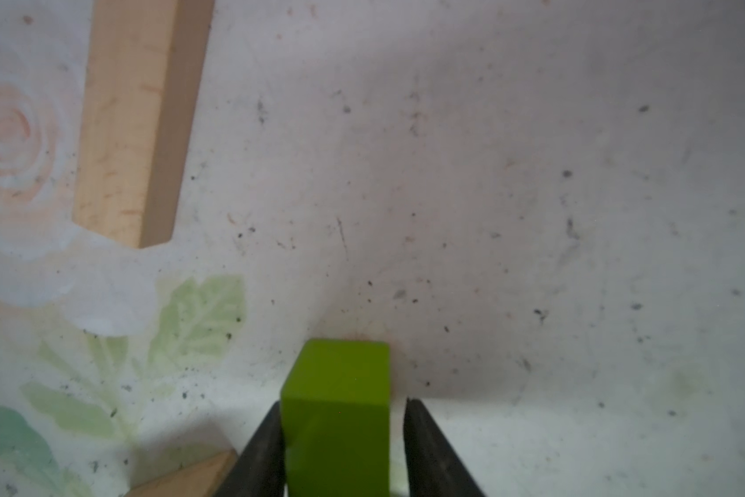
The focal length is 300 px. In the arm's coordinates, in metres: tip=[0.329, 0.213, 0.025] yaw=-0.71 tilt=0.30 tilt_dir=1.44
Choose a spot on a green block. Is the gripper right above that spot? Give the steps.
Green block: pixel (338, 408)
Spot straight below the gripper: (343, 417)
Gap right in the picture: about 0.001 m
Gap up in the picture: about 0.016 m
Picture right, in the arm's axes = (cos(yaw), sin(yaw)) = (cos(-0.71), sin(-0.71)) = (0.758, -0.652)
Picture up, in the arm's axes = (-sin(yaw), cos(yaw)) = (0.652, 0.758)
Move = gap right * picture right + gap up * picture up = 0.001 * (0.758, -0.652) + 0.016 * (0.652, 0.758) = (0.011, 0.011) m
New position = tip + move = (0.329, 0.213) + (0.011, 0.011) = (0.340, 0.224) m
Length of the move = sqrt(0.011^2 + 0.011^2) = 0.016 m
Lined up (within 0.02 m)? 0.016 < 0.02, so yes
